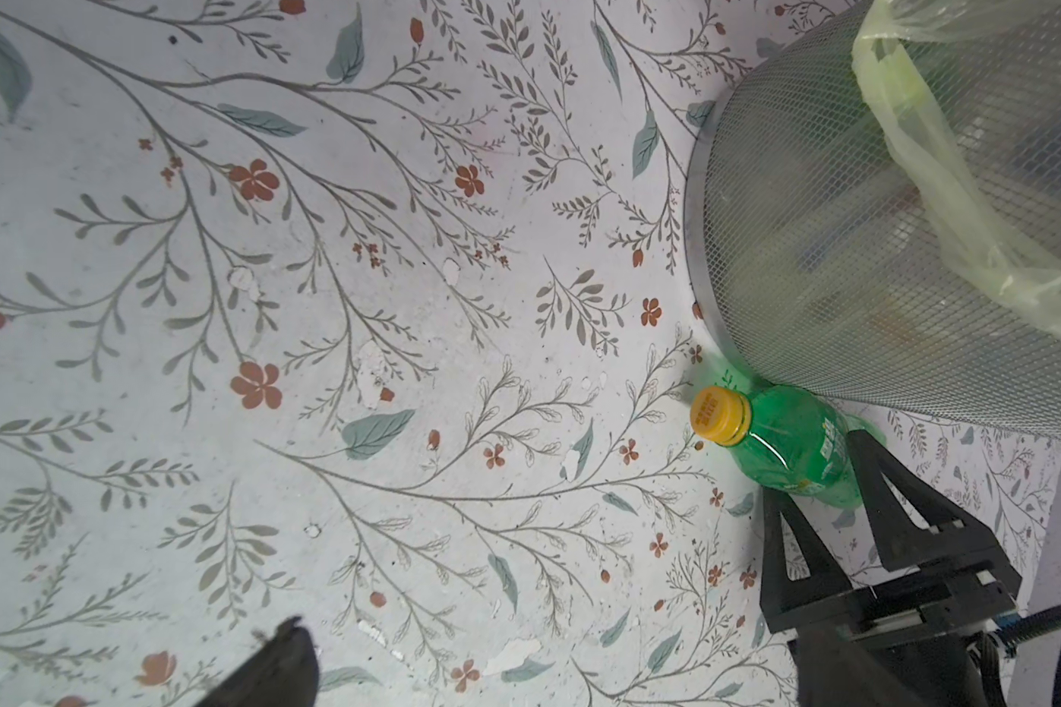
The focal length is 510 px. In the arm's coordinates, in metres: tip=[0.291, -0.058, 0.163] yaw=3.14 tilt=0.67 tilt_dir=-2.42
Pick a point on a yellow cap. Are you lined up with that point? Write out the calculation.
Yellow cap: at (721, 415)
Going straight down, the gripper lands at: (392, 470)
Offset right in the image ≈ 0.165 m
Offset up in the image ≈ 0.015 m
Image right, in the arm's axes = (cos(yaw), sin(yaw)) = (cos(3.14), sin(3.14)) = (-1.000, 0.002)
Image up, in the arm's axes = (-sin(yaw), cos(yaw)) = (-0.002, -1.000)
Move = offset right * image right + offset up * image up = 0.165 * (-1.000, 0.002) + 0.015 * (-0.002, -1.000) = (-0.165, -0.015) m
Target = tip + move = (0.291, -0.058) + (-0.165, -0.015) = (0.126, -0.073) m
Distance to move = sqrt((-0.165)^2 + (-0.015)^2) = 0.166 m
Lined up (within 0.02 m)? 0.166 >= 0.02, so no
